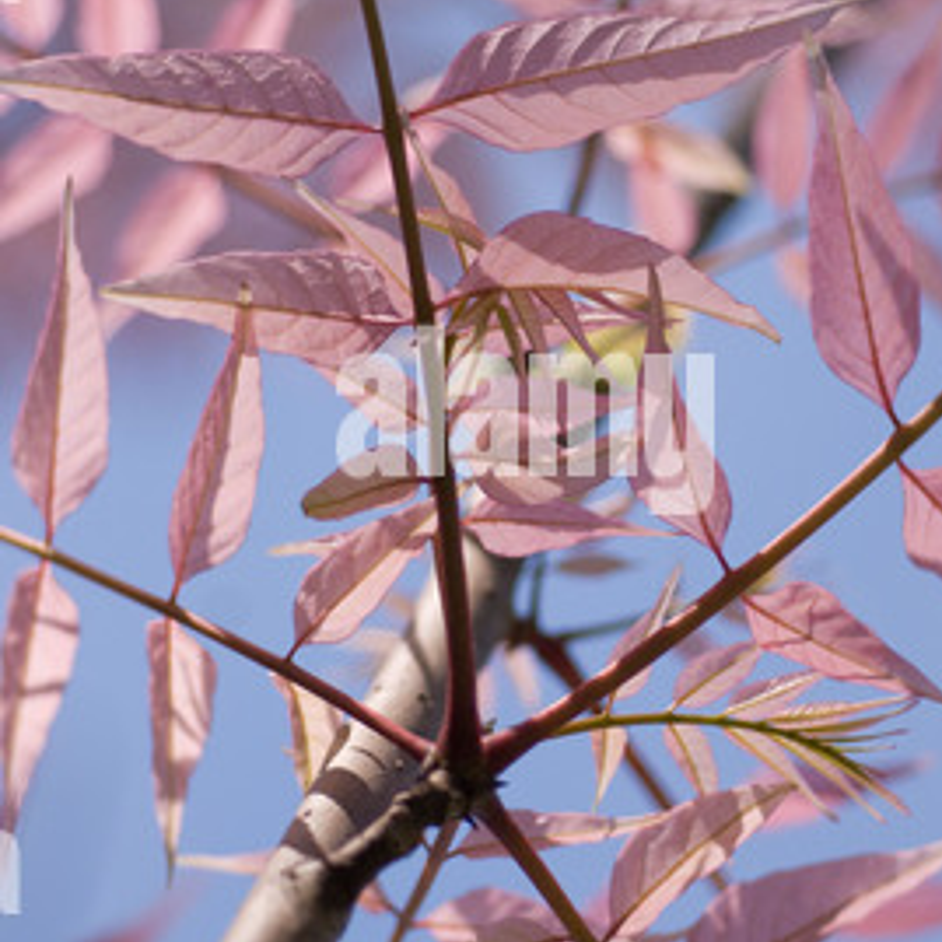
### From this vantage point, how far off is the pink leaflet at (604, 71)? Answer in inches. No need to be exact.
15 in

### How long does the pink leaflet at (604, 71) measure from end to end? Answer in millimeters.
76 mm

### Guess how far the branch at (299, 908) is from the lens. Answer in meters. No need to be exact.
0.44 m

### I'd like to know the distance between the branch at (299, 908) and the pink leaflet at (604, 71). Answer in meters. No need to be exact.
0.18 m

